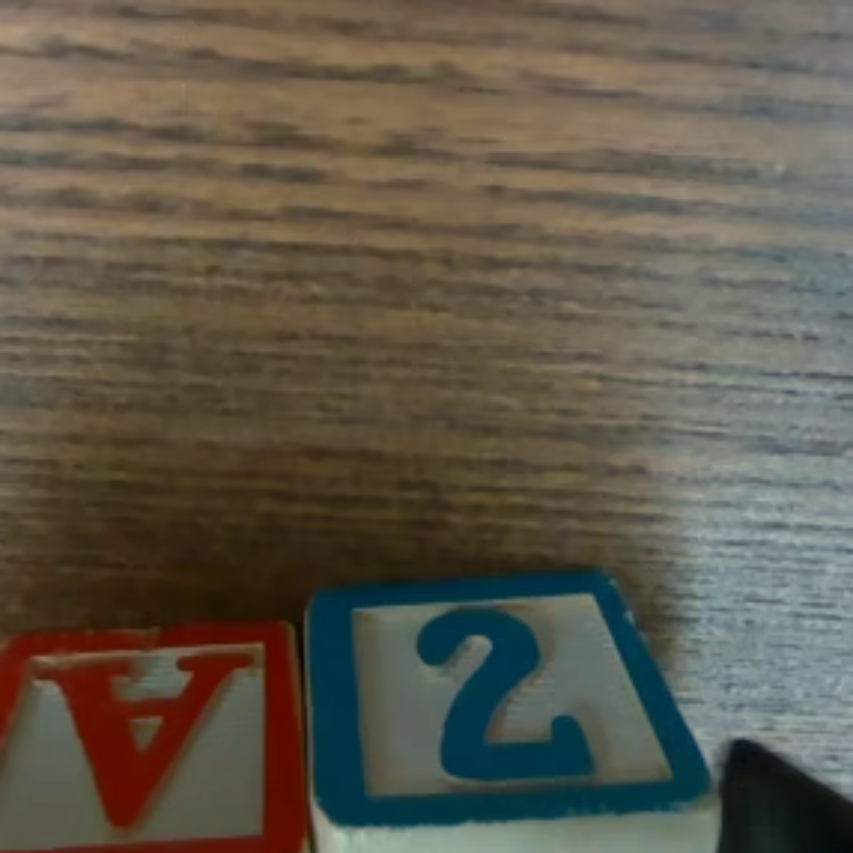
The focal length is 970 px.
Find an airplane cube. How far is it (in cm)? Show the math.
Pixel: (511, 788)
Opposite edges: (313, 783), (704, 767)
Apparent size = √((704 − 313)² + (783 − 767)²) = 391 px
Real size ≈ 3.0 cm
Depth = focal length × real size / apparent size = 970 × 3.0 / 391 = 7.4 cm
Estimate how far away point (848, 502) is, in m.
0.091
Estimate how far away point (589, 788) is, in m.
0.072
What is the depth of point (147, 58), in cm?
7.2
